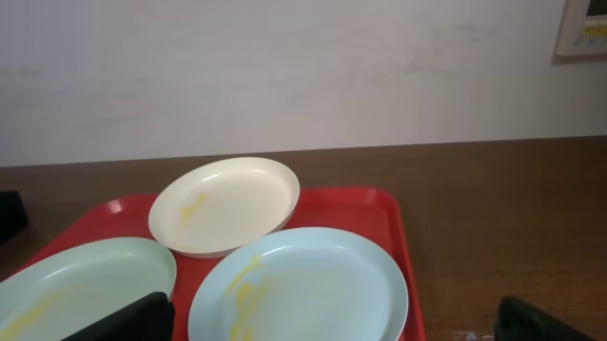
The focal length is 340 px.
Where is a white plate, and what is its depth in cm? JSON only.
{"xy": [306, 291], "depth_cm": 32.1}
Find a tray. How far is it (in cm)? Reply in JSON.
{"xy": [359, 209], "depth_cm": 43.9}
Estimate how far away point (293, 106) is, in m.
0.597
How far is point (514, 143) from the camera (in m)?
0.592
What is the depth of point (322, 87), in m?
0.579
